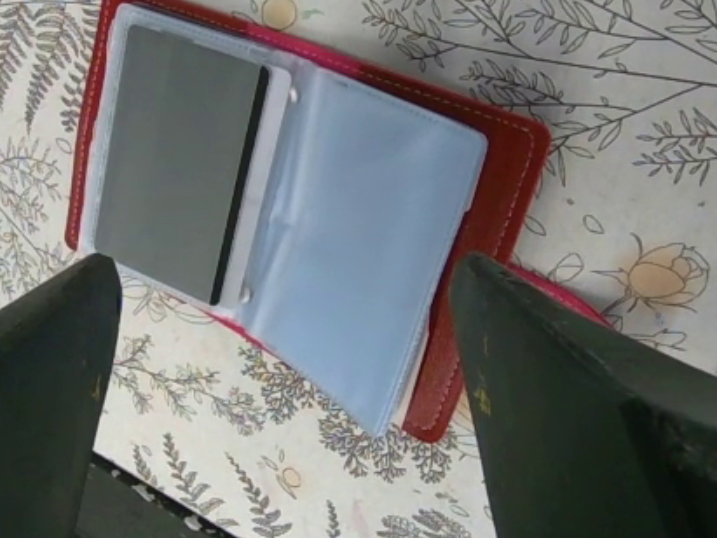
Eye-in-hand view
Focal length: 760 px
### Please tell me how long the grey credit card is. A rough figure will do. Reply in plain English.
I'd guess 8 centimetres.

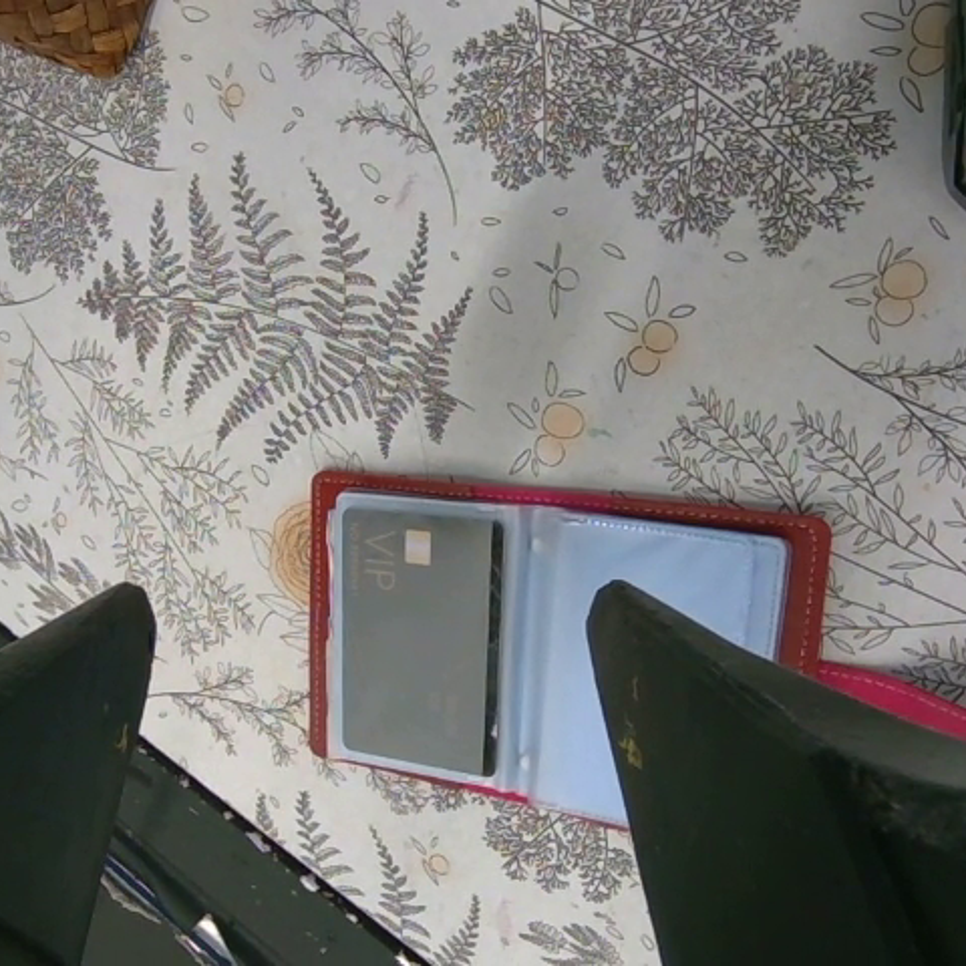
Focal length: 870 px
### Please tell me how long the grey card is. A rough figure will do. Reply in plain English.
I'd guess 8 centimetres.

